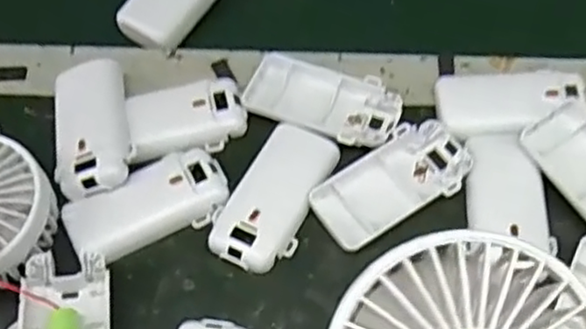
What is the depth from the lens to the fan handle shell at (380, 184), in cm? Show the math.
Opposite edges: (328, 232), (455, 138)
Physical size across the view ≈ 9.3 cm
Size in pixels = √((455 − 328)² + (232 − 138)²) = 158 px
Focal length ≈ 690 px
Distance = focal length × physical size / size in pixels = 690 × 9.3 / 158 = 40.6 cm
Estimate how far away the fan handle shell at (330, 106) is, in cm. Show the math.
Opposite edges: (253, 75), (398, 123)
Physical size across the view ≈ 9.5 cm
Size in pixels = √((398 − 253)² + (123 − 75)²) = 153 px
Distance = focal length × physical size / size in pixels = 690 × 9.5 / 153 = 42.8 cm
